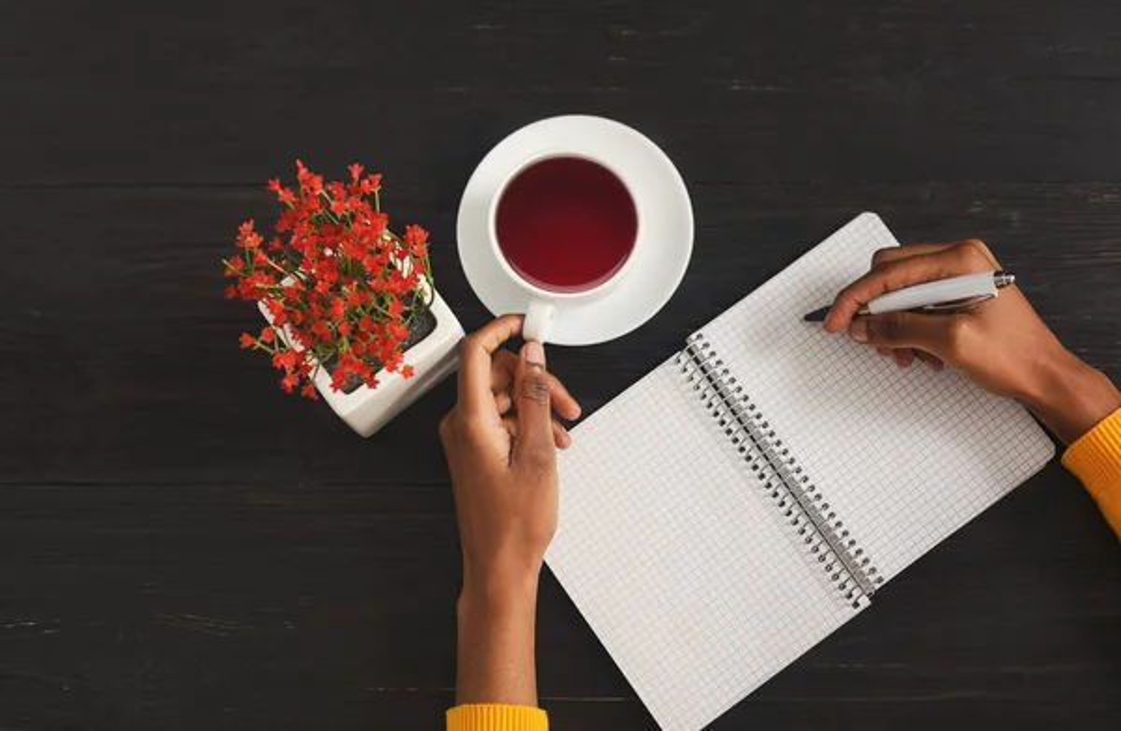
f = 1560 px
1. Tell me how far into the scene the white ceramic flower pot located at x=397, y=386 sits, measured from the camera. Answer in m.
0.948 metres from the camera.
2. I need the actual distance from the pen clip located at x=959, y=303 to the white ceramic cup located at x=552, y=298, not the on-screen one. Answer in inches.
Approximately 9.9 inches.
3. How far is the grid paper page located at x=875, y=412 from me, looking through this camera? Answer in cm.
Maybe 101.4 centimetres.
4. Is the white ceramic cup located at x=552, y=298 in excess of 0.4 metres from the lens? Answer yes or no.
yes
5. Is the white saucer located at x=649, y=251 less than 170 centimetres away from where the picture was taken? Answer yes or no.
yes
